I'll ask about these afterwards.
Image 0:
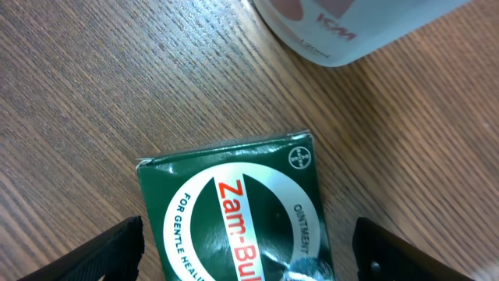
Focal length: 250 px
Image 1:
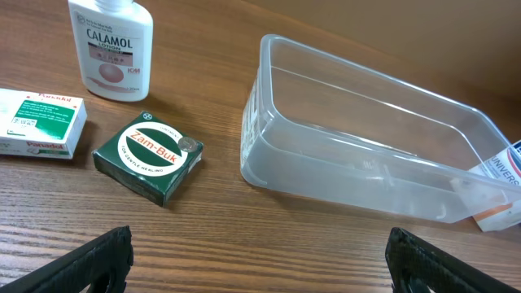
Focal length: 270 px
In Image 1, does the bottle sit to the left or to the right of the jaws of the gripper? left
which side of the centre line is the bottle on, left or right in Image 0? right
